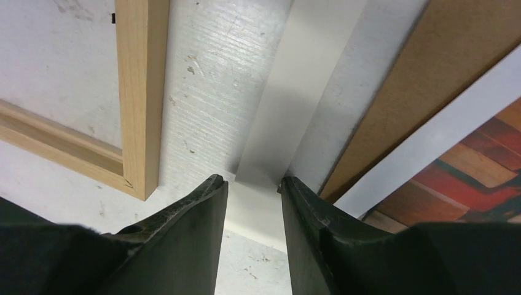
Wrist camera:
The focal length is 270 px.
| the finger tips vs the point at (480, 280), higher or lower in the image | higher |
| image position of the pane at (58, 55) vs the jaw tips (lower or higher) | higher |
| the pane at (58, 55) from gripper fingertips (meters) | 0.129 |
